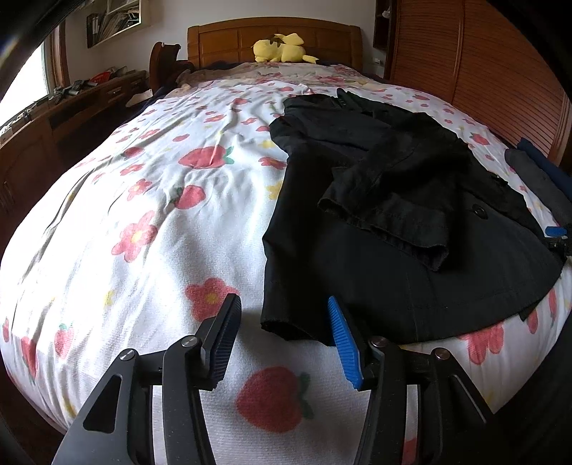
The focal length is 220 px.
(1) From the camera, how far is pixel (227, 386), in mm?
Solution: 91 millimeters
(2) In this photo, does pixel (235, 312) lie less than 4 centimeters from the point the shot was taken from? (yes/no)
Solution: no
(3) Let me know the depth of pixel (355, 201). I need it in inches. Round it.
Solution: 6 inches
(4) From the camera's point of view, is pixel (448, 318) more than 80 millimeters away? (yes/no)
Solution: yes
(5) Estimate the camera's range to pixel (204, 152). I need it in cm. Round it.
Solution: 27 centimeters
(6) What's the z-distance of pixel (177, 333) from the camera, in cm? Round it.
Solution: 11 centimeters
